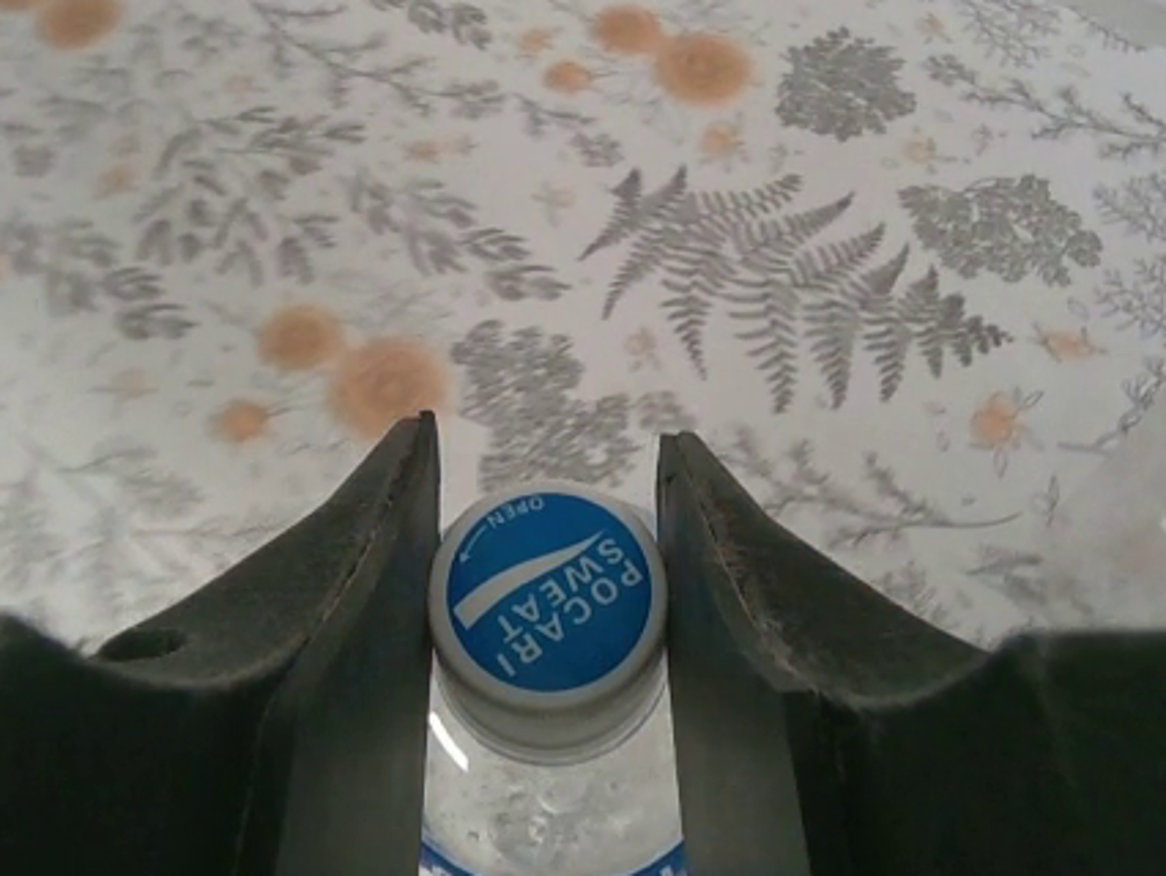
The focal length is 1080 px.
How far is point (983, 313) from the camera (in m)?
0.392
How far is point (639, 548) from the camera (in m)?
0.132
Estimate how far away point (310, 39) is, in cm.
48.9
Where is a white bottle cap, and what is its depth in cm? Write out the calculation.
Position in the image: (548, 587)
Endpoints: (547, 483), (547, 762)
Span in the image = 762 - 483 = 279 px
Actual span ~ 3.4 cm
Distance from the camera = focal length * actual span / span in the image = 1080 * 3.4 / 279 = 13.2 cm
